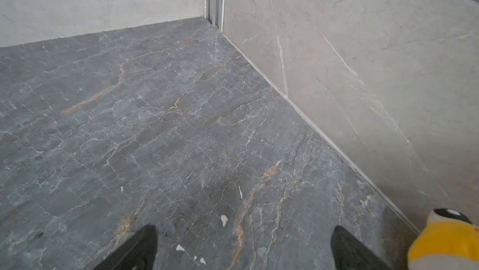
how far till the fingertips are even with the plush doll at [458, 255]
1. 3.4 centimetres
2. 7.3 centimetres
1. 3.4 centimetres
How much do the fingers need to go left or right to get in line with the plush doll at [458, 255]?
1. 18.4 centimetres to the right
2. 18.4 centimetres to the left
1. 18.4 centimetres to the right
